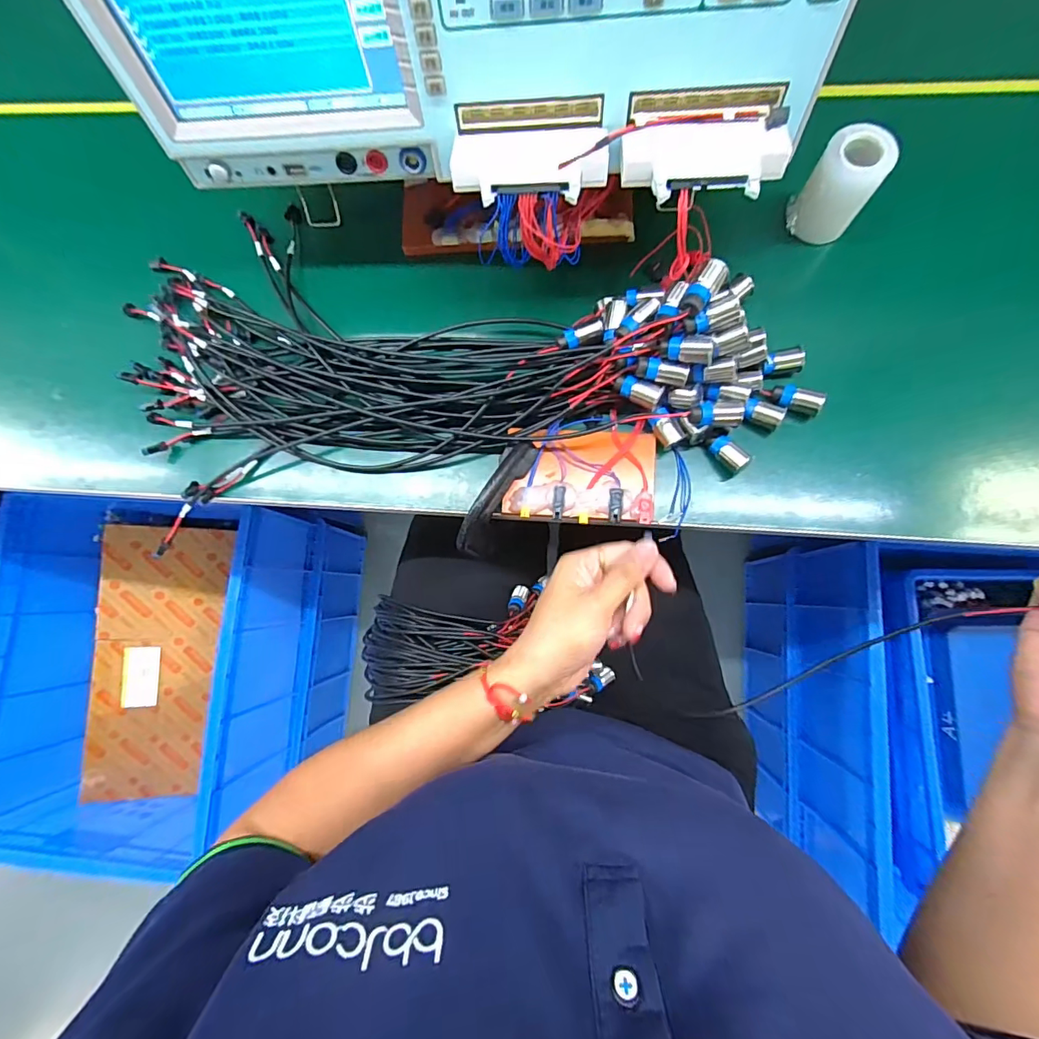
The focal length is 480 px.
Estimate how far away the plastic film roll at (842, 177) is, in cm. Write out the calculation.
Opposite edges: (882, 127), (797, 239)
Physical span: about 10.7 cm
Apparent span = sqrt((882 - 797)^2 + (239 - 127)^2) = 141 px
Depth = focal length * physical span / apparent span = 480 * 10.7 / 141 = 36.4 cm
